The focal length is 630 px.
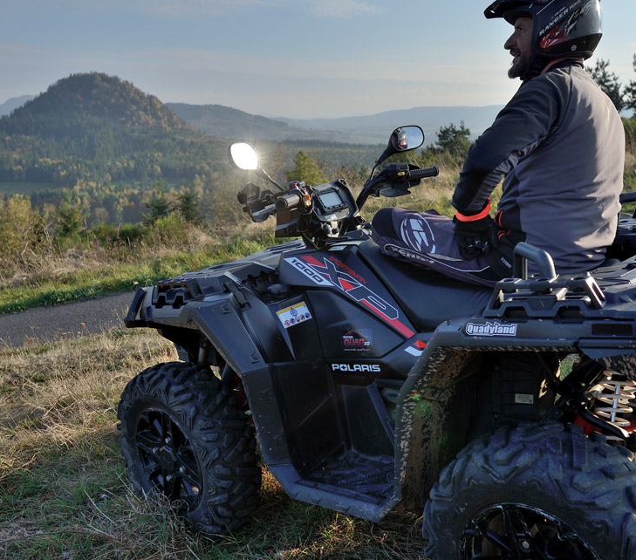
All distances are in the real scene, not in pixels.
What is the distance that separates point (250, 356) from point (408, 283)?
797mm

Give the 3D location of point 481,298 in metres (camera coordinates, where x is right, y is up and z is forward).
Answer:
(0.69, -0.08, 2.66)

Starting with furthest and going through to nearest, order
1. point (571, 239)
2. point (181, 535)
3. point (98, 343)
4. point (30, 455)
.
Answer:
point (98, 343) > point (30, 455) > point (181, 535) > point (571, 239)

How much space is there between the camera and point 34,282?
43.0 ft

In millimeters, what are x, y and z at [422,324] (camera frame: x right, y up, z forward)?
(462, -199, 2784)

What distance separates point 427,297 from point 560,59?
1.11 m

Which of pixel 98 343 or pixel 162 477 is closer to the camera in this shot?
pixel 162 477

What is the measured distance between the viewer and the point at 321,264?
3111 millimetres

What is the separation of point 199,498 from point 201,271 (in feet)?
3.91

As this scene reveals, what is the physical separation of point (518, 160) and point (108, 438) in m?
3.41

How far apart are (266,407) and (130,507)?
1.09 m

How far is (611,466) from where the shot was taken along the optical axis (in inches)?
71.3

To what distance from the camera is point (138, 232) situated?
2368 centimetres

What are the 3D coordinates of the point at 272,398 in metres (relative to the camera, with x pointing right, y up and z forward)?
(-0.21, -0.55, 2.89)

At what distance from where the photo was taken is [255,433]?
312 cm

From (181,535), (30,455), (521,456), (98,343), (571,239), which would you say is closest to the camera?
(521,456)

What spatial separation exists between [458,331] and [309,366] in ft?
3.93

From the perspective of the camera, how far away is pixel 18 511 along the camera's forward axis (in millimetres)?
3655

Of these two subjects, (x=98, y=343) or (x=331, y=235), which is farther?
(x=98, y=343)

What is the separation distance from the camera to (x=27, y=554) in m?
3.07

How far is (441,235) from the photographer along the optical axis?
2797 millimetres

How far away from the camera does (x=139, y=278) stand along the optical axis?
466 inches
